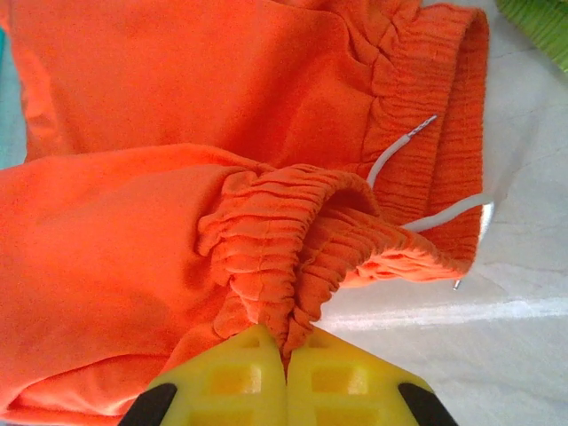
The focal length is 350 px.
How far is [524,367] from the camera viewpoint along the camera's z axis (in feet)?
0.67

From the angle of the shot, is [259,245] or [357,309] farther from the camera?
[357,309]

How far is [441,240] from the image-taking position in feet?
0.62

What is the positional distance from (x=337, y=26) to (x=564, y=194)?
15.6cm

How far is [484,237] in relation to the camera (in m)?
0.20

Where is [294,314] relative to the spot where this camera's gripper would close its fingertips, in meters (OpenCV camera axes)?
(0.002, -0.010, -0.006)

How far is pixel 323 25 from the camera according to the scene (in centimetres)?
21.2

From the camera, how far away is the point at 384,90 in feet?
0.67

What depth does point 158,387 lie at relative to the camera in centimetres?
6.3

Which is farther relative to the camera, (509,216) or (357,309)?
(357,309)

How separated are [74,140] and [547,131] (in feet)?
1.27

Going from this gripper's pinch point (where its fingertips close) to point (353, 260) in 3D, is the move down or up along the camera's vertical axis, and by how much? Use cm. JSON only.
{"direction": "up", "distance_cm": 2.2}

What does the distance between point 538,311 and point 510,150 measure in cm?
9.3

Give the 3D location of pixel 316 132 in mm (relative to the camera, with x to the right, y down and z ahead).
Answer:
(23, -52, 221)

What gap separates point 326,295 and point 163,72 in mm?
263

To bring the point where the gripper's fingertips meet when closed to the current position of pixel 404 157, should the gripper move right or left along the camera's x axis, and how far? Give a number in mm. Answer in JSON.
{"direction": "right", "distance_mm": 69}

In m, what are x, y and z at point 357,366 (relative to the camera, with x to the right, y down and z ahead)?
(0.016, 0.031, 0.070)

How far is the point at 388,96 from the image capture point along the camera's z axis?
0.20m

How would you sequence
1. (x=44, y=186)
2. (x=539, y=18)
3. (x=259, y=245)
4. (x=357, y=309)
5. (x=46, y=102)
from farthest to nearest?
(x=46, y=102) → (x=357, y=309) → (x=44, y=186) → (x=539, y=18) → (x=259, y=245)

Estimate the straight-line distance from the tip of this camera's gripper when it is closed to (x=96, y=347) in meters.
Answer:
0.10

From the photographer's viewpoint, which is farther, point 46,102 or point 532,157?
point 46,102

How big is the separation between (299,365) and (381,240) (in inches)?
1.90

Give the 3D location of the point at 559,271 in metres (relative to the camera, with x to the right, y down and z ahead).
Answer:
(0.152, 0.031, 0.187)

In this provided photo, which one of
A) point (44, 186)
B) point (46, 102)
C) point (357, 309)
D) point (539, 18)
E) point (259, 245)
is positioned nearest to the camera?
point (259, 245)

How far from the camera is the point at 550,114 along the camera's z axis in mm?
176

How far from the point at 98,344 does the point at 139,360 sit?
0.76 inches

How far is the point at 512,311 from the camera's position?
0.665 ft
